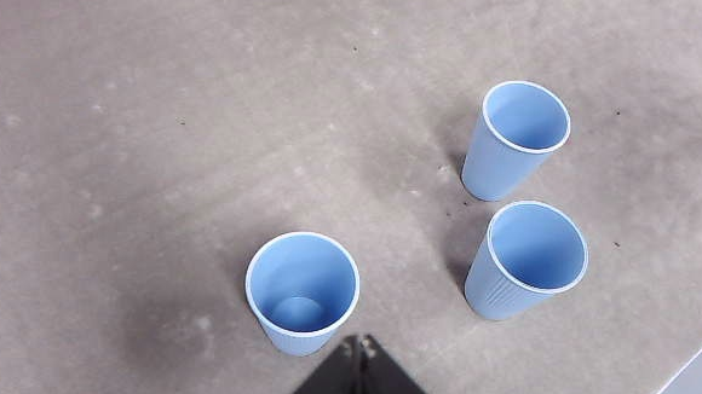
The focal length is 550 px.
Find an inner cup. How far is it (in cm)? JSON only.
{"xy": [525, 114], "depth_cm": 54.0}
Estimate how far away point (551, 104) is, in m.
0.519
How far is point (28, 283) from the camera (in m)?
0.485
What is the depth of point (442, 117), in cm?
63.5
